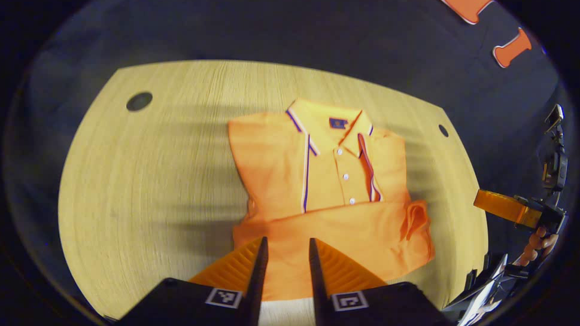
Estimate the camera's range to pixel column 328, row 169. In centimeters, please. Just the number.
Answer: 31.8
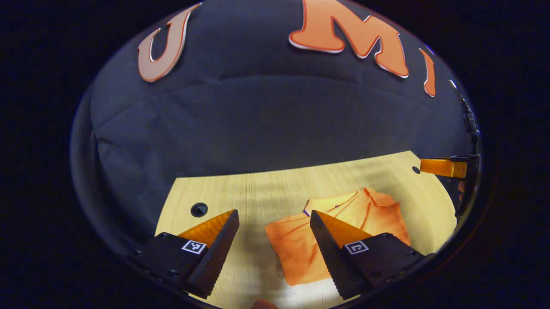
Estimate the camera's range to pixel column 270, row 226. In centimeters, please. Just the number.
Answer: 29.2
